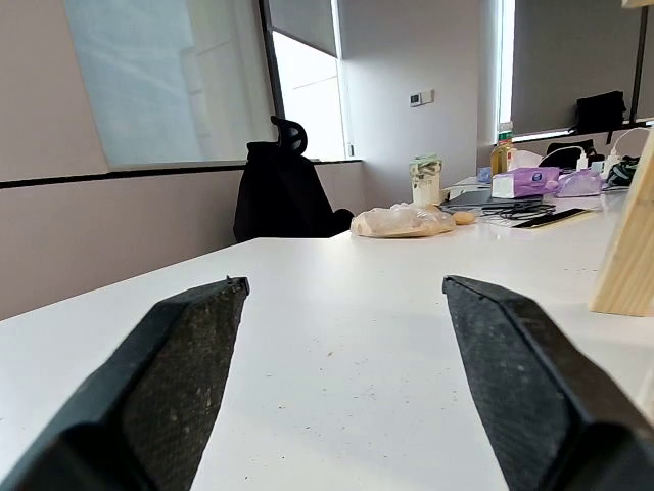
> which one is more distant point (450,405) or point (581,160)
Point (581,160), it's more distant.
> Looking at this photo, what's the depth of point (345,362)? Roughly is fine.
Estimated at 222 mm.
> What's the 3D distance point (450,405) to point (337,382)? Roughly is fine.
Around 69 mm, point to point.
> Which is farther out, point (376,413) or point (580,268)?
It's point (580,268).
> Using depth, how far is point (581,160) from point (433,240)? Roughly is fine.
~886 mm
> please estimate depth for point (433,240)
Roughly is fine.
That's 538 mm.
> Check whether the distance from the camera to point (337,382) exceeds 100 mm.
Yes
